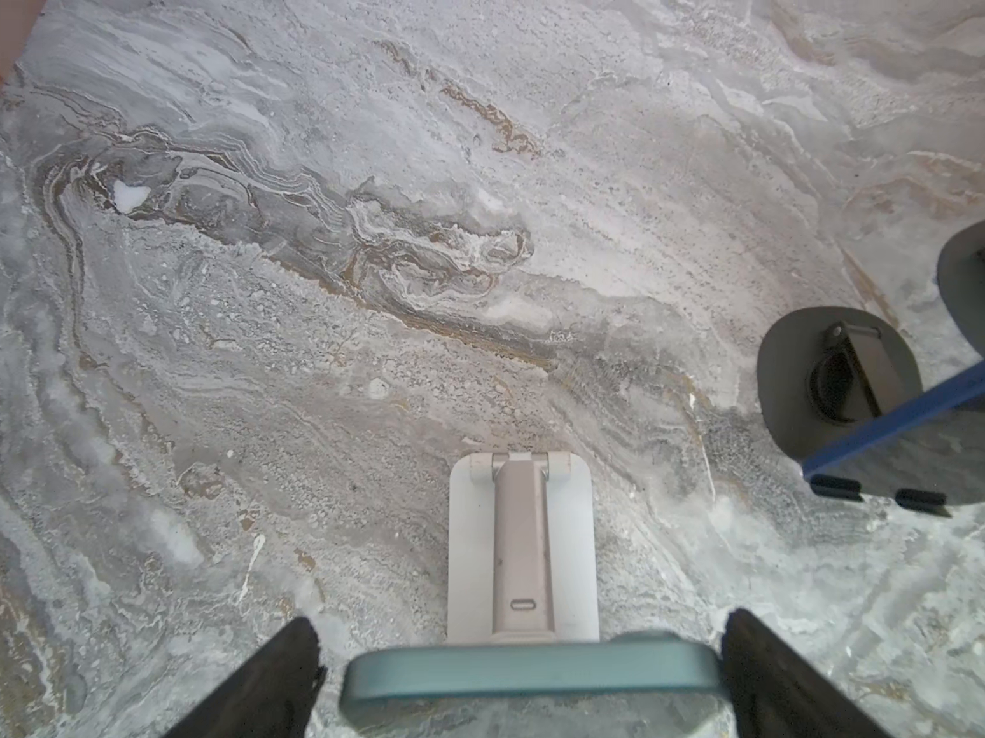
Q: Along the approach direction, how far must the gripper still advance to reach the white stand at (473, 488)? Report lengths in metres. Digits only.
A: 0.10
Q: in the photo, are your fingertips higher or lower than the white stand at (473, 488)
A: lower
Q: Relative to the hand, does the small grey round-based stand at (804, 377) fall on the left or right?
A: right
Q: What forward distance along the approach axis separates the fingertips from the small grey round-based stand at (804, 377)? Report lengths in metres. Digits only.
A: 0.13
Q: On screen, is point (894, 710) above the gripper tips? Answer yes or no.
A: no
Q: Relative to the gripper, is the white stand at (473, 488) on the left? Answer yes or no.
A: yes
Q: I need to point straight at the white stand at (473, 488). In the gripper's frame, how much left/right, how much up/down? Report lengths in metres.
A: 0.02 to the left, 0.04 down
